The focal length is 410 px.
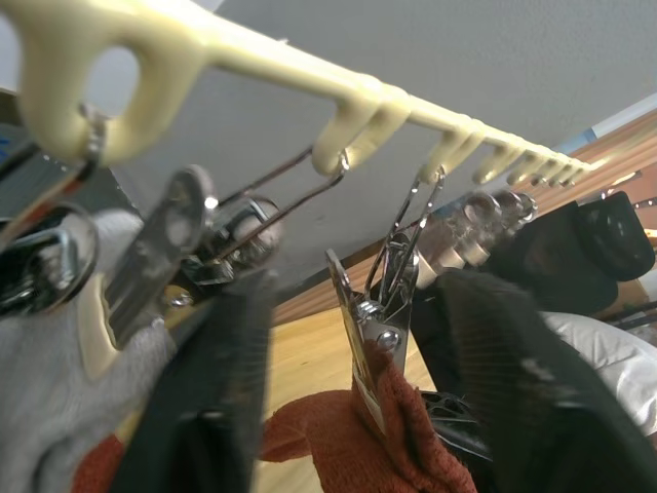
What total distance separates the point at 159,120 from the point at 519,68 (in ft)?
2.081

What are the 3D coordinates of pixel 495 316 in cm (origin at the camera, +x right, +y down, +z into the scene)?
(3.3, 1.5, 7.8)

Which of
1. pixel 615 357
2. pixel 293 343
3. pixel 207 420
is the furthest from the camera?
pixel 615 357

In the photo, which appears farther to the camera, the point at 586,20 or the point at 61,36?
the point at 586,20

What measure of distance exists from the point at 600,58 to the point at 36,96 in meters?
0.652

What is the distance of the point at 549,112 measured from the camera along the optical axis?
57.8 cm

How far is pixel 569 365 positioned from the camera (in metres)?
0.068

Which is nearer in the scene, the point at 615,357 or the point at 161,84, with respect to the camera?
the point at 161,84

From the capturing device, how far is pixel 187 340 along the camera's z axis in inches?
2.92

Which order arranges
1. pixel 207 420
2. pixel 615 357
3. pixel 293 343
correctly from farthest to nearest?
pixel 615 357
pixel 293 343
pixel 207 420

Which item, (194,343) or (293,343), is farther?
(293,343)

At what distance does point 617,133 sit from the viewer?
437mm

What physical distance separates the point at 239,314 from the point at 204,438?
0.024 meters

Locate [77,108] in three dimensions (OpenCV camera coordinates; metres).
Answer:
(-0.050, -0.027, 0.081)

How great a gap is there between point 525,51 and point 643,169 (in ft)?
0.816

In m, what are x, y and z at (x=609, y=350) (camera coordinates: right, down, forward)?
(0.670, 0.257, 0.939)

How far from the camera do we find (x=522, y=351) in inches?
2.71

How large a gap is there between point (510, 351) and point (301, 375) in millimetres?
379

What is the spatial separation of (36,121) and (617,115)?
0.652m

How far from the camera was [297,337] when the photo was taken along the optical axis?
0.453 m

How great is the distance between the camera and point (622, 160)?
0.435 metres

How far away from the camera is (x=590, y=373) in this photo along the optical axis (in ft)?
0.223

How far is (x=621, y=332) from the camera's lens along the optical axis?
977 millimetres
